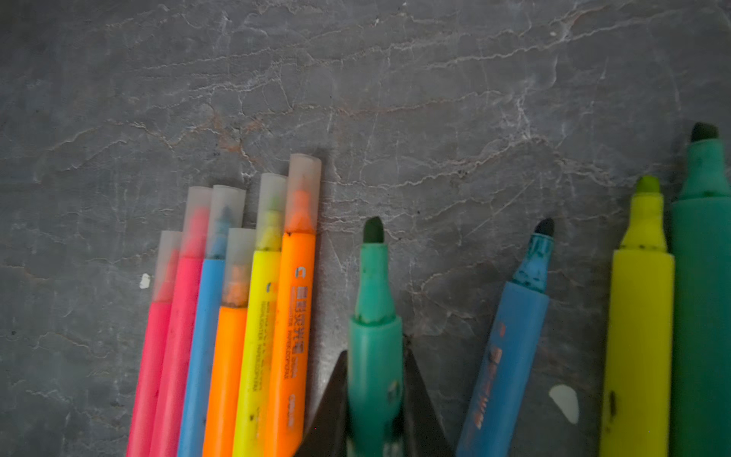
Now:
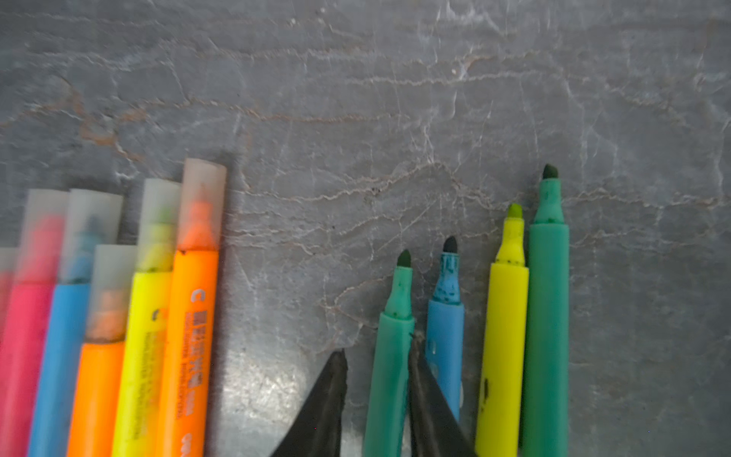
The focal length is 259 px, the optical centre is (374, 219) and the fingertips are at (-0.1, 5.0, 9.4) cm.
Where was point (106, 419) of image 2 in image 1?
[235, 370]
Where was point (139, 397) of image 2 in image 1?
[257, 355]
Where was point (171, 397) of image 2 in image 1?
[280, 359]
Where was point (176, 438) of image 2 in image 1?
[284, 396]
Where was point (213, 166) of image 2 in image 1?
[311, 159]
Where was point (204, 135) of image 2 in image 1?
[304, 135]
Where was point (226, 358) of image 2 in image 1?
[322, 332]
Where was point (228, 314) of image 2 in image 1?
[323, 293]
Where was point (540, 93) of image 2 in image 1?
[681, 36]
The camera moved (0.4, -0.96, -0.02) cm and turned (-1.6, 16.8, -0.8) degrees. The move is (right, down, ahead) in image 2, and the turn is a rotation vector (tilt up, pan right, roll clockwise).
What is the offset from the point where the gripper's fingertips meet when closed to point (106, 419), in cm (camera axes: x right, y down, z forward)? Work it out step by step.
Match in image 1: (235, 370)
Lens distortion: small
Without the rotation = (235, 370) rotated by (1.6, -16.8, 0.8) degrees = (116, 393)
Shift in y = 393 - 419 = -26 px
Pixels from centre = 393 - 219 = 174 px
Depth = (focal length * move down - pixels from centre * move ahead) / shift = (259 * (-0.96) - 174 * (-0.02)) / (-26) = (-248.64 - (-3.48)) / (-26) = -245.16 / (-26) = 9.4 cm
Right of the camera ≈ -9.7 cm
Down from the camera ≈ 6.9 cm
Offset = (right, down, depth) - fingertips = (-9.7, 6.9, 9.4) - (-0.1, 5.0, 9.4) = (-9.6, 1.9, 0.0) cm
Would the fingertips close on that exact spot? no
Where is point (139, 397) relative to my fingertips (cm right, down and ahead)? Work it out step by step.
Match in image 1: (257, 355)
Lens distortion: small, but non-square pixels can throw off triangulation
Depth by eye ≈ 9.6 cm
Right of the camera ≈ -8.8 cm
Down from the camera ≈ 6.2 cm
Offset = (right, down, depth) - fingertips = (-8.8, 6.2, 9.6) - (-0.1, 5.0, 9.4) = (-8.7, 1.2, 0.2) cm
Would the fingertips close on that exact spot? no
